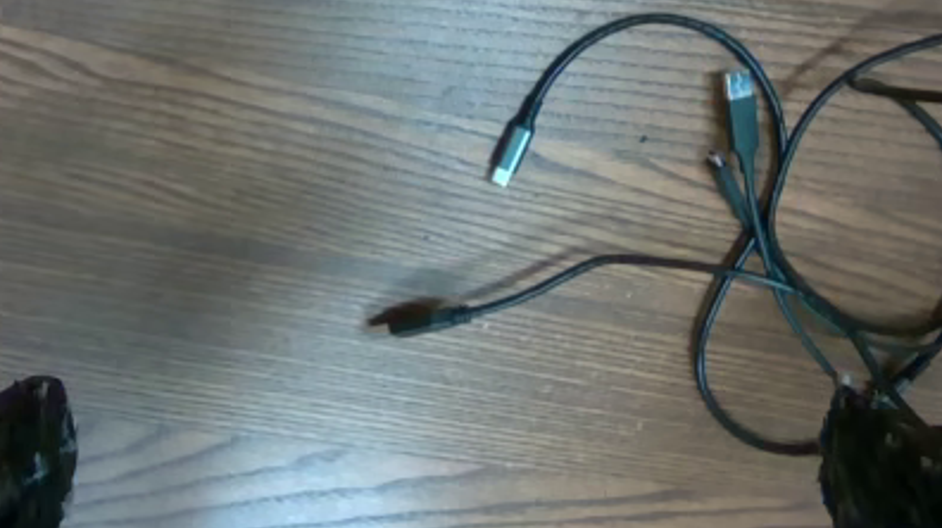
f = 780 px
What distance lies between the small thin connector at (515, 141) and the tips of the gripper (m)? Just the number. -> 0.263
